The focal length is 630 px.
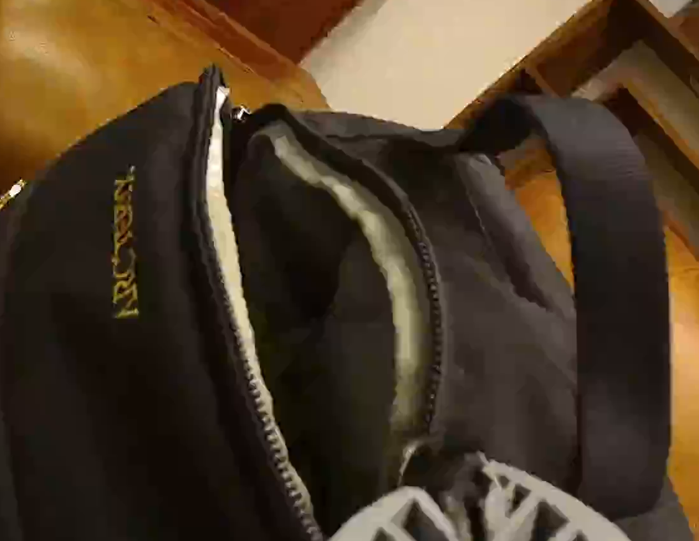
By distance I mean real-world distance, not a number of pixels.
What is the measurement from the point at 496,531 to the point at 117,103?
0.466 metres

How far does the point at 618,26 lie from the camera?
1.819 m

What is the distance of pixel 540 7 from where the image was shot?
215.6 cm

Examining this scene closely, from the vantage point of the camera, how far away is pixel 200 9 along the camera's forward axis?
4.475 feet

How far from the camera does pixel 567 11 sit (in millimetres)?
2089

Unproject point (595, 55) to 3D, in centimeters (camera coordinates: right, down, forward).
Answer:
(77.1, -70.7, 190.0)

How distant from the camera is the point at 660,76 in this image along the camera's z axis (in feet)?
5.983

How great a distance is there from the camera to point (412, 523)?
0.097m

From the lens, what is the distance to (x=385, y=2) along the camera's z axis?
262.7 centimetres

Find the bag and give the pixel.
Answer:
(162, 429)

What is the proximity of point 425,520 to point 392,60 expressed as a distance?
2596 millimetres

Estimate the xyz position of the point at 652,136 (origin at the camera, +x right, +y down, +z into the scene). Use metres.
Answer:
(0.889, -0.414, 1.736)

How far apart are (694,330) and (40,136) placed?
0.721 meters

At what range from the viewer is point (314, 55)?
280.3 centimetres
